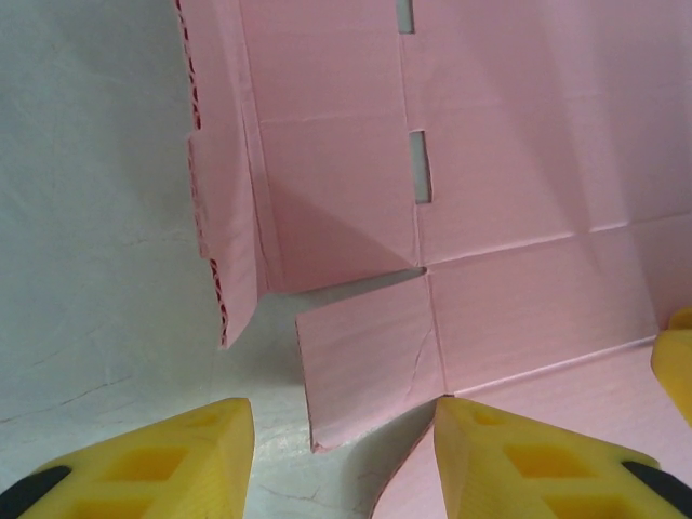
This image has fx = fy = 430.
lens-to-surface at (451, 266) distance (centimeters)	12.6
the surface at (280, 456) depth estimate (centimeters)	11.9
the surface at (544, 321) ↔ the surface at (118, 310) distance (centimeters)	12.5
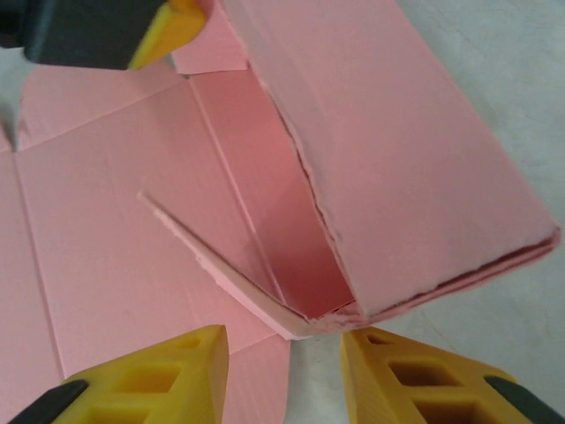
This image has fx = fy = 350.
lens-to-surface at (183, 266) distance (centimeters)	16.5
the surface at (463, 40) depth estimate (centimeters)	19.2
the surface at (463, 40) ↔ the surface at (159, 288) distance (centimeters)	20.9
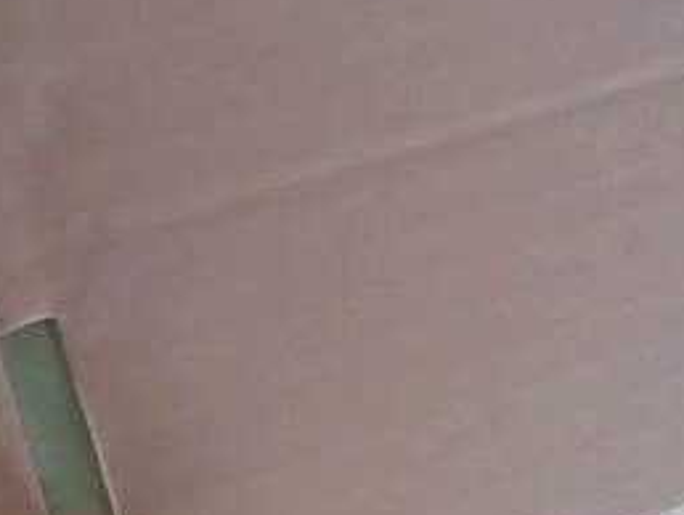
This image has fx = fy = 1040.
lens-to-surface at (141, 396) distance (centimeters)	8.5
the surface at (27, 200) depth estimate (centimeters)	8.0
the surface at (632, 86) ↔ the surface at (385, 481) distance (centimeters)	4.2
